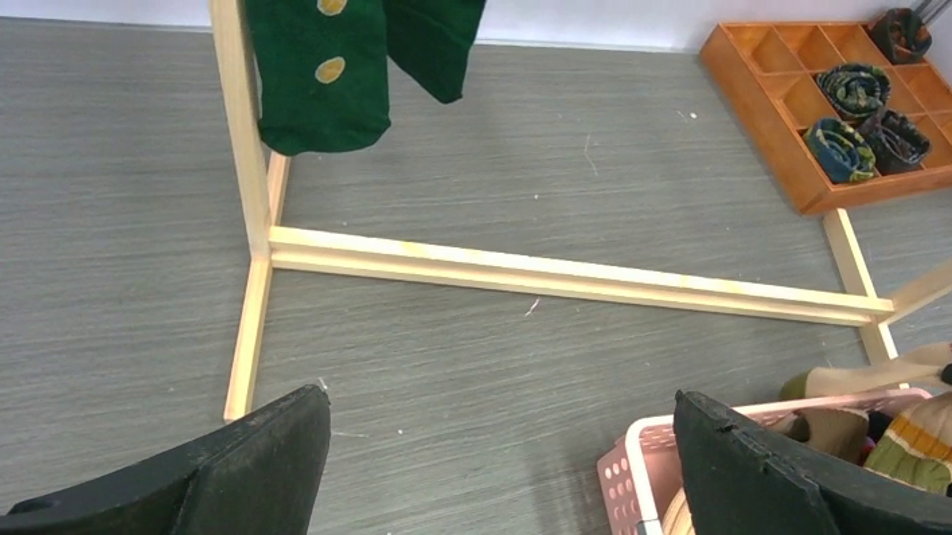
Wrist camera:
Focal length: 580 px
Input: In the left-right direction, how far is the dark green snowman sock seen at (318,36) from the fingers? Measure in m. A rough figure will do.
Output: Maybe 0.09 meters left.
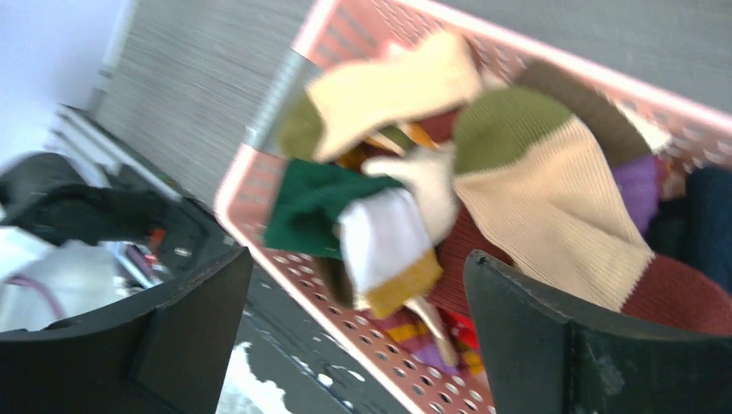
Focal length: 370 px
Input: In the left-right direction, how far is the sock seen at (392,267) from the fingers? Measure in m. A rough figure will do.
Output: Maybe 0.02 meters right.
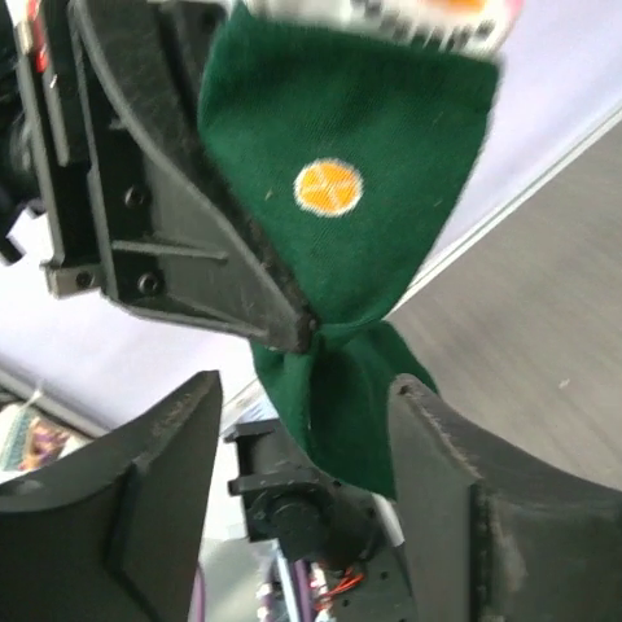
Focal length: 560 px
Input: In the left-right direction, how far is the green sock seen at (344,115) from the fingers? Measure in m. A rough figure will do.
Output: Maybe 0.01 meters right.
